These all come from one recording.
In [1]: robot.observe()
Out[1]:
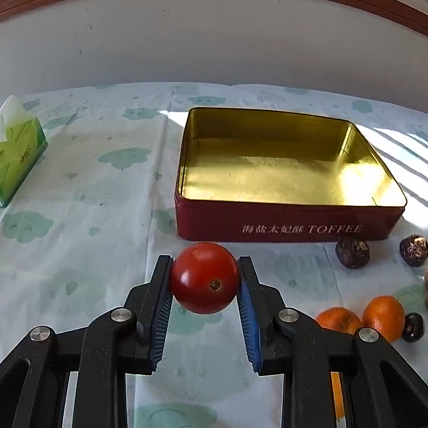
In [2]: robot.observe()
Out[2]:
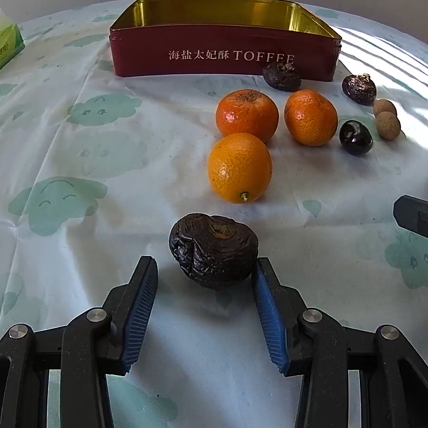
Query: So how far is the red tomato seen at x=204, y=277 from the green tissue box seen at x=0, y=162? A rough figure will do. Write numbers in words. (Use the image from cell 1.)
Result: Thirty centimetres.
